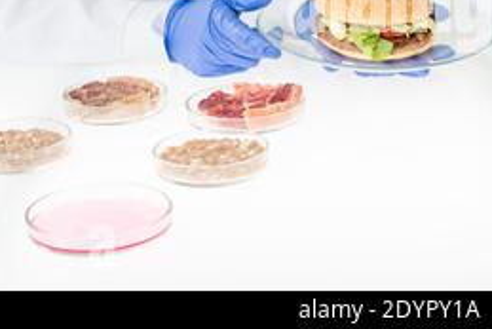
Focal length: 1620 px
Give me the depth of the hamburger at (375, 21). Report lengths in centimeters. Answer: Roughly 140 centimeters from the viewpoint.
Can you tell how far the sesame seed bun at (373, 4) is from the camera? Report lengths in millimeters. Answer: I'd say 1426 millimeters.
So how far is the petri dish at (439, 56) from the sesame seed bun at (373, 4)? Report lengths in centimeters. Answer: The distance is about 8 centimeters.
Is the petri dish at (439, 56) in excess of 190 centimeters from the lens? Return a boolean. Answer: false
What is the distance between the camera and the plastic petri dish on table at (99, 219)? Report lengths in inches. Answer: Estimated at 45 inches.
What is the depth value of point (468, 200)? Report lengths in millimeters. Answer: 1175 millimeters, roughly.
